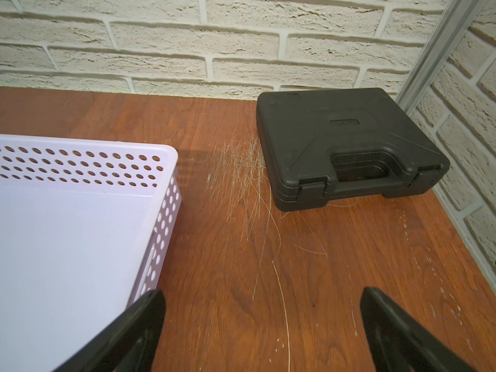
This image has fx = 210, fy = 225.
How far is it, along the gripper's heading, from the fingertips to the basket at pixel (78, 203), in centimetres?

16.3 cm

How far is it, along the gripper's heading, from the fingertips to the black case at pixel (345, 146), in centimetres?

19.8 cm

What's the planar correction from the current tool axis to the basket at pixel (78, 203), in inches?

Left by 9.4 in, down by 2.1 in

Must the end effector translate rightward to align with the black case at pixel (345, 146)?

Yes

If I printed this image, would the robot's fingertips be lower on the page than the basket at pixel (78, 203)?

Yes

